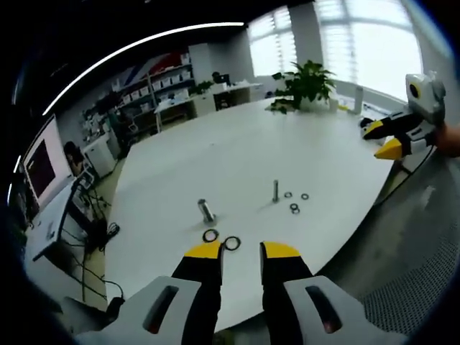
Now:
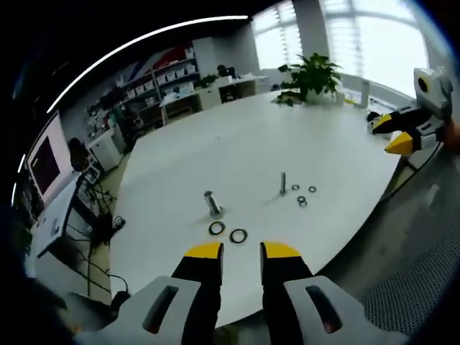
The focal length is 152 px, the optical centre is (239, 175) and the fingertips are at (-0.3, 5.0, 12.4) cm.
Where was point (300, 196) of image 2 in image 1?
[293, 203]
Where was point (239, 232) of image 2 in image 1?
[233, 239]
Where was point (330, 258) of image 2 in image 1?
[324, 263]
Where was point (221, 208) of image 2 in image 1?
[215, 215]
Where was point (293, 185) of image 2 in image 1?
[286, 193]
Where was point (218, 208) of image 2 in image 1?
[211, 215]
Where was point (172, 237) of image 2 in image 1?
[167, 244]
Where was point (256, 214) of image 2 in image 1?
[250, 221]
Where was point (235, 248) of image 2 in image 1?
[229, 255]
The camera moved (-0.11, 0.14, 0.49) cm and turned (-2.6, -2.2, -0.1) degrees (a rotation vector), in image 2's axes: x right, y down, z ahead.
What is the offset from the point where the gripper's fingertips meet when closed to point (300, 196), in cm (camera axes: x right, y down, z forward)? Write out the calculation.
In image 1: (293, 203)
Lens distortion: small
Without the rotation = (293, 203) rotated by (2.6, 2.2, 0.1) degrees = (299, 196)
Parallax in x = 299 - 300 = -1 px, too small to triangulate
Depth ≈ 32.5 cm
Right of the camera ≈ 13.9 cm
Down from the camera ≈ 4.8 cm
From the fingertips = (right, down, depth) - fingertips = (13.9, 4.8, 32.5) - (-0.3, 5.0, 12.4) = (14.2, -0.2, 20.1) cm
If I closed now, would that point be between the fingertips? no
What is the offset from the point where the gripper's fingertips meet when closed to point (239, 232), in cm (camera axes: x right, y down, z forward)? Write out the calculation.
In image 1: (233, 239)
Lens distortion: small
Without the rotation = (233, 239) rotated by (2.6, 2.2, 0.1) degrees = (239, 231)
Parallax in y = 231 - 232 = -1 px, too small to triangulate
Depth ≈ 28.9 cm
Right of the camera ≈ 0.1 cm
Down from the camera ≈ 11.4 cm
From the fingertips = (right, down, depth) - fingertips = (0.1, 11.4, 28.9) - (-0.3, 5.0, 12.4) = (0.4, 6.4, 16.5) cm
If I closed now, would that point be between the fingertips? no
